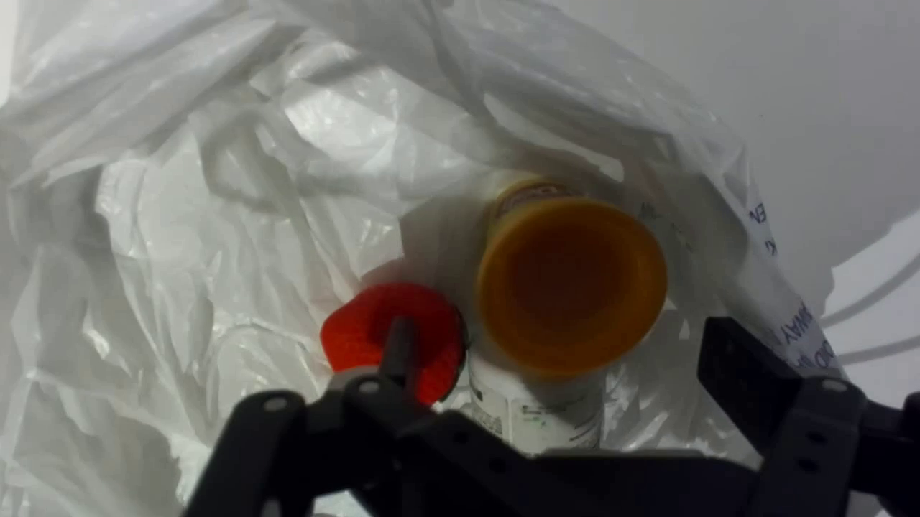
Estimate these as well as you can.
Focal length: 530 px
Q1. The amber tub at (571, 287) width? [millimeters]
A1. 50

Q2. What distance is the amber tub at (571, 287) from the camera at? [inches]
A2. 5.6

